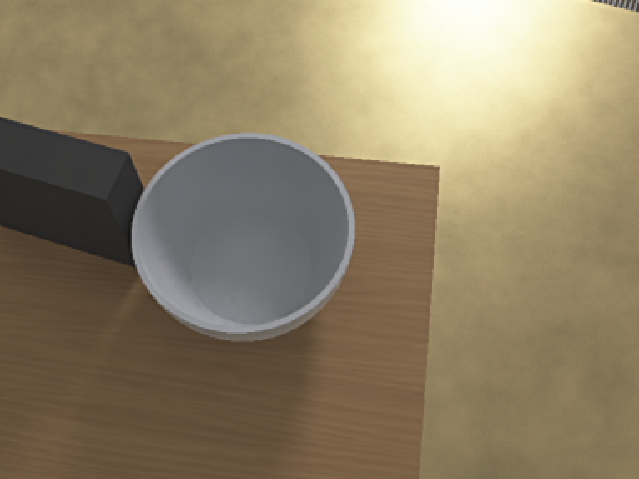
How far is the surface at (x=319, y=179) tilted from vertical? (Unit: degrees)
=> 9
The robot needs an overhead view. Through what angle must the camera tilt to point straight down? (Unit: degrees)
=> 26
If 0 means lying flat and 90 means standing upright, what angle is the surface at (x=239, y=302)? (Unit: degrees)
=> 0
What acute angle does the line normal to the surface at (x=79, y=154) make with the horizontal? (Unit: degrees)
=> 90
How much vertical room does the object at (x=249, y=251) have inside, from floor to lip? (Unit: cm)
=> 6.0
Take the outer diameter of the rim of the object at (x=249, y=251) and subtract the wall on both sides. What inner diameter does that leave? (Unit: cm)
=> 13.1
